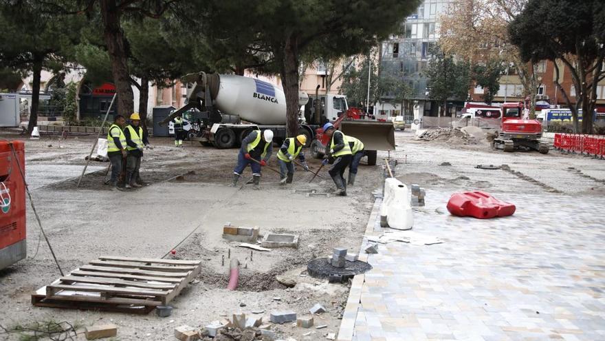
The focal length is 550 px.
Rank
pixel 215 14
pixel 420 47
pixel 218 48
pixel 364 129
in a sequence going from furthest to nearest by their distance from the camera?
pixel 420 47 > pixel 218 48 > pixel 364 129 > pixel 215 14

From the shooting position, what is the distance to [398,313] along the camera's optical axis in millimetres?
4777

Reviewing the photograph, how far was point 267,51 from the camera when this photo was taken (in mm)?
23688

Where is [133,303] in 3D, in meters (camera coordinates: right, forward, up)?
(-1.49, 4.81, -1.16)

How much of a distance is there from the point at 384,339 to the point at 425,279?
1.68 metres

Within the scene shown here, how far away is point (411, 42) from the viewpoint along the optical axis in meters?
63.0

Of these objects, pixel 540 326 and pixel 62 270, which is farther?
pixel 62 270

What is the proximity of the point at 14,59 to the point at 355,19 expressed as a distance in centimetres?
2065

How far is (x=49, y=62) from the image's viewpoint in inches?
1190

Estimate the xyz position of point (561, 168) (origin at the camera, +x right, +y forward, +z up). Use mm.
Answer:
(9078, 19234, 72)

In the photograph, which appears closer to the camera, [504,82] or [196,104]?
[196,104]

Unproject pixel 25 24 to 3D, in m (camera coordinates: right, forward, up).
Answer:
(-6.93, 13.71, 3.64)

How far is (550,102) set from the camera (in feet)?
212

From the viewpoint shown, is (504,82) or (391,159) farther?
(504,82)

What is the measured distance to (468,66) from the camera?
54.6 metres

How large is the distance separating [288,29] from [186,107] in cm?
927

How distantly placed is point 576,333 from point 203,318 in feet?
10.2

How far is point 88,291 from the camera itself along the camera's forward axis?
4.92 meters

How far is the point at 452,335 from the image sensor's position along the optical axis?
14.2ft

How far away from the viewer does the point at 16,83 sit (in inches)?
1709

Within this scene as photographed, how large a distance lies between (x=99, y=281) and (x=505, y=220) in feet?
22.0

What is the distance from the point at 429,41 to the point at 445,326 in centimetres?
6077

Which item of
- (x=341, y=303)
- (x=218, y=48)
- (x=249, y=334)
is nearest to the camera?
(x=249, y=334)
